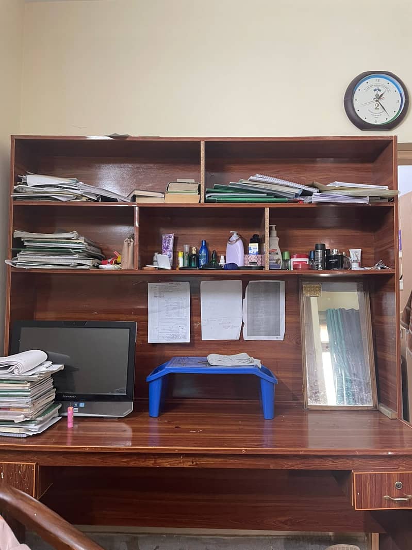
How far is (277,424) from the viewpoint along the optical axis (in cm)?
159

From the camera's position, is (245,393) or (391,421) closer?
(391,421)

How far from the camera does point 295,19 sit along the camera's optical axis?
197 cm

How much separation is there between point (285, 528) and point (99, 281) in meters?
1.46

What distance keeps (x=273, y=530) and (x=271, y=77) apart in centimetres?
219

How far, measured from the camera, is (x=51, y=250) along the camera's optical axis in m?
1.69

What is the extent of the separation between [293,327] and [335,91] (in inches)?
47.1

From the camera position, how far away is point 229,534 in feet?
6.31

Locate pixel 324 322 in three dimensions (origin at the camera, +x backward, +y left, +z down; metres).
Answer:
(-1.88, -0.57, 0.23)

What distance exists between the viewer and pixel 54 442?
53.5 inches

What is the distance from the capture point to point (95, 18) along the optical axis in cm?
201

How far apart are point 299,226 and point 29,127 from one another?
57.2 inches

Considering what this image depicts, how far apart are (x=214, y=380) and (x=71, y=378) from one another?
66cm

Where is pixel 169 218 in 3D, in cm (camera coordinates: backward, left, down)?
(-194, 18, -28)

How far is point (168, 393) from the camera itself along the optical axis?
191 cm

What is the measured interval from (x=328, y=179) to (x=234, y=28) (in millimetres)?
903

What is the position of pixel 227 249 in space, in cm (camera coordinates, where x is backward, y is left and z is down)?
(-187, -10, -12)

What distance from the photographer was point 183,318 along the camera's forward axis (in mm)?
1918

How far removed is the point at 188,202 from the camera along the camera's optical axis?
1.71m

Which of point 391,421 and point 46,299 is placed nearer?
point 391,421

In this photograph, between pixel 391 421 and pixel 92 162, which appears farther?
pixel 92 162
